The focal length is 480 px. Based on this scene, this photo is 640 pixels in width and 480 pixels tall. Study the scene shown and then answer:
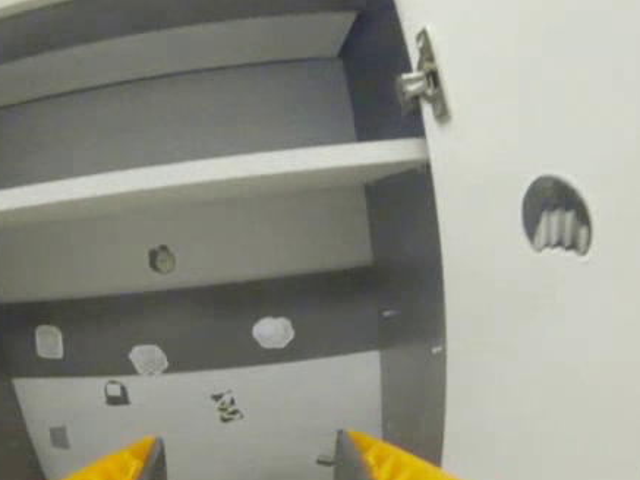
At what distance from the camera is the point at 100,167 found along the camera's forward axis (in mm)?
507

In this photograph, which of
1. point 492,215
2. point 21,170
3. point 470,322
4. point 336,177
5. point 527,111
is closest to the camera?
point 527,111

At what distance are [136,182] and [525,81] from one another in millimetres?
227

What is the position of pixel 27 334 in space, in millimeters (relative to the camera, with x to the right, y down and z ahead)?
(-373, 141, 510)

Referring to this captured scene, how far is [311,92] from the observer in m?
0.540

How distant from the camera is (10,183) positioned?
0.489 metres

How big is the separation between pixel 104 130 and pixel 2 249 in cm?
22.1

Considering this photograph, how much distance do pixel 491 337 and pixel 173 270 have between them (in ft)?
1.303

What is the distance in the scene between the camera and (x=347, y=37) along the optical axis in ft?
1.486

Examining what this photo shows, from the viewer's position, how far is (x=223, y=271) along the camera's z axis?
1.794ft

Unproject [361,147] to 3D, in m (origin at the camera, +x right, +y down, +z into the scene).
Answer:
(0.028, -0.068, 0.299)

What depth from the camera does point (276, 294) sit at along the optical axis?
1.829 feet

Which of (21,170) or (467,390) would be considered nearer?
(467,390)

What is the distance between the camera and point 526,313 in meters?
0.212

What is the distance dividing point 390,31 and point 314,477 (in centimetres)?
59.8

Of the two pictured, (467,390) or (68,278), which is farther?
(68,278)

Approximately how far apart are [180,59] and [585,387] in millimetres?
474

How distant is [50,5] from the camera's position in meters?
0.249

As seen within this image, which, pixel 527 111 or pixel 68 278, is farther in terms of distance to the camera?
pixel 68 278

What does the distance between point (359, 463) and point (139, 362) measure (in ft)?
1.592

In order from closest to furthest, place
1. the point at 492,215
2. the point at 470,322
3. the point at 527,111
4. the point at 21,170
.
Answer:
the point at 527,111 → the point at 492,215 → the point at 470,322 → the point at 21,170

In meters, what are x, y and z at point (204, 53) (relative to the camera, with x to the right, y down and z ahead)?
(-0.113, -0.220, 0.439)

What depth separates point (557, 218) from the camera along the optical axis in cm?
17.9
